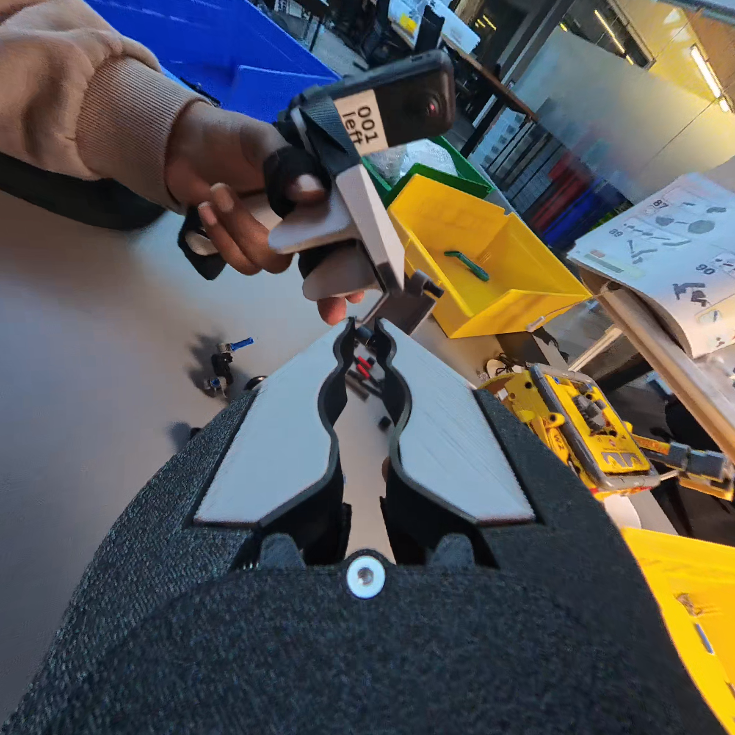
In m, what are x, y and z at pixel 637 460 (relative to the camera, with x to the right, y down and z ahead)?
(0.194, 0.066, 0.245)

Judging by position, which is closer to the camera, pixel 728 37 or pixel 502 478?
pixel 502 478

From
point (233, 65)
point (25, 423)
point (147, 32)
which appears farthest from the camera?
point (233, 65)

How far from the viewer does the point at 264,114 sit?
435 mm

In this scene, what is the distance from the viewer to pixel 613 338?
385 mm

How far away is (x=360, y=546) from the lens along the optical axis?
22.8 centimetres

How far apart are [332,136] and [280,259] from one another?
3.16 inches

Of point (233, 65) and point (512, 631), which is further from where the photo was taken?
point (233, 65)

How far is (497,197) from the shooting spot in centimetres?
477.9

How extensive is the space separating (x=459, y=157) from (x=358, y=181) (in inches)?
26.82

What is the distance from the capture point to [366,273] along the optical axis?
192 millimetres

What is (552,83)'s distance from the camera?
4522 millimetres

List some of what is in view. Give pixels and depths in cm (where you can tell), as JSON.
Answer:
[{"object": "blue bin", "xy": [210, 29], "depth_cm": 51.2}, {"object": "black pin", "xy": [366, 336], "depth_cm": 14.3}, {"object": "yellow bin", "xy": [469, 249], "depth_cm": 63.6}, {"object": "grey table", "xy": [73, 346], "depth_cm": 21.0}, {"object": "green bin", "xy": [438, 165]}, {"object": "yellow tracked toy vehicle", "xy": [579, 425], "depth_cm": 23.2}]

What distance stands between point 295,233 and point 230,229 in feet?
0.196

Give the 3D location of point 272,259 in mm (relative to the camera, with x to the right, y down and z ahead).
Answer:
(-59, -69, 212)

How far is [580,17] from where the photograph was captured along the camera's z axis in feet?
14.219

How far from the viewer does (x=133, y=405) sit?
20.8cm

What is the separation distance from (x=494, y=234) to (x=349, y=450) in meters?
0.551
